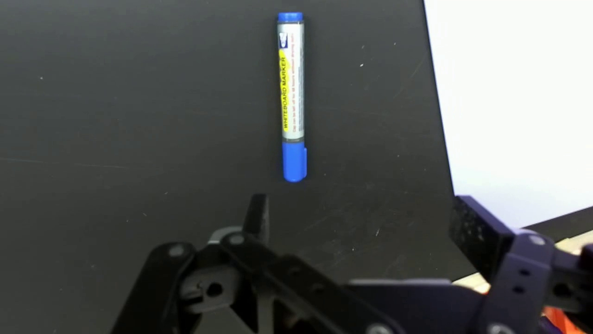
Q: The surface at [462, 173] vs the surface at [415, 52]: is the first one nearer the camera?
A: No.
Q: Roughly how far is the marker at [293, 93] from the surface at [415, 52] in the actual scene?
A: ~9.9 cm.
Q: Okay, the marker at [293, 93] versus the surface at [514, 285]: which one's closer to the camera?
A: The surface at [514, 285].
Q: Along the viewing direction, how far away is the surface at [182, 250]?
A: ~10.6 cm.
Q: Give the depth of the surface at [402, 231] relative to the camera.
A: ~33.3 cm.
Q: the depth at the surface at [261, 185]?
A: ~30.1 cm.
